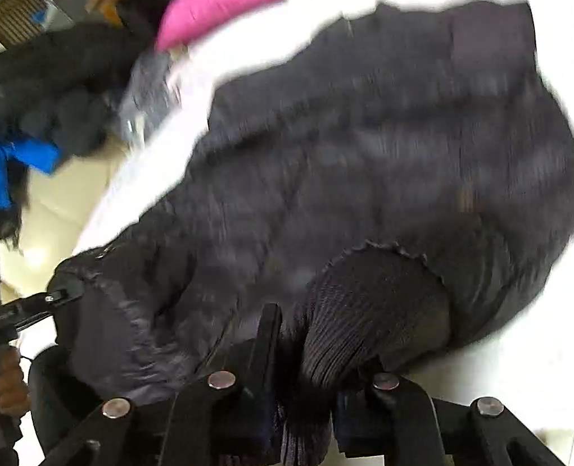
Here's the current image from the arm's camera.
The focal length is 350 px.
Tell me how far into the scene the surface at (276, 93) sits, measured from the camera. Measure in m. 0.427 m
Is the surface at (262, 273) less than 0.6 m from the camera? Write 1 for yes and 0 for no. 1
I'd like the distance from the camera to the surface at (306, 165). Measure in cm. 35.2 cm
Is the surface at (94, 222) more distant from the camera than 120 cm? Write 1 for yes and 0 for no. 0
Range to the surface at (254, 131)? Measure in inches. 16.8 in
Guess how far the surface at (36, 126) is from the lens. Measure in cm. 70.5 cm
